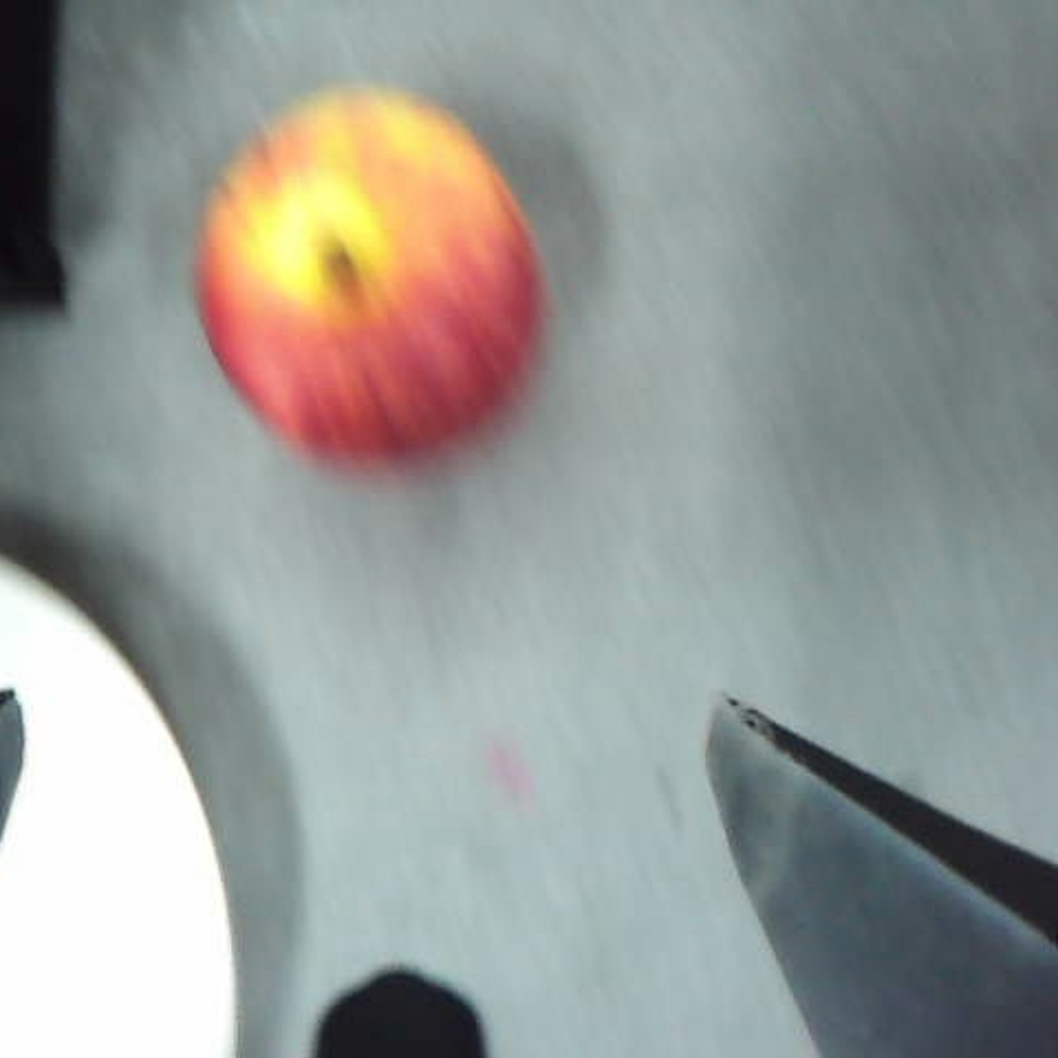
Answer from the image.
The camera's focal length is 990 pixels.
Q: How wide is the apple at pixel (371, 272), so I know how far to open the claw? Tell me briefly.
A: A grasp on the apple at pixel (371, 272) requires a jaw opening of about 6.7 cm.
